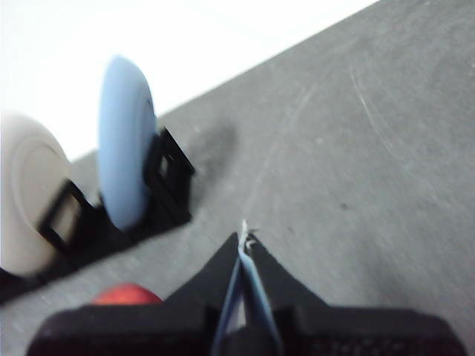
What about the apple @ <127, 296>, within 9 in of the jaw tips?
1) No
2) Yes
2) Yes
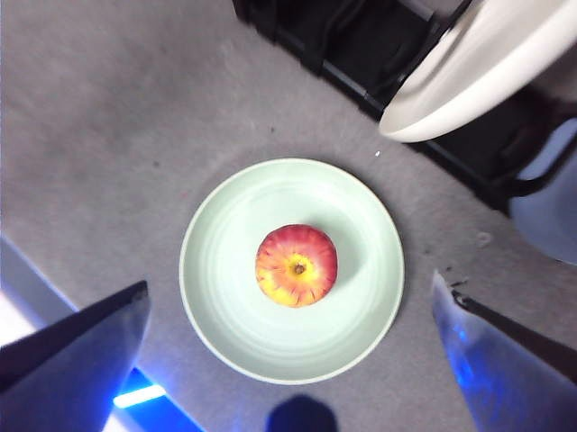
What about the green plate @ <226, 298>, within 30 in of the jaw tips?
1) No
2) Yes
2) Yes
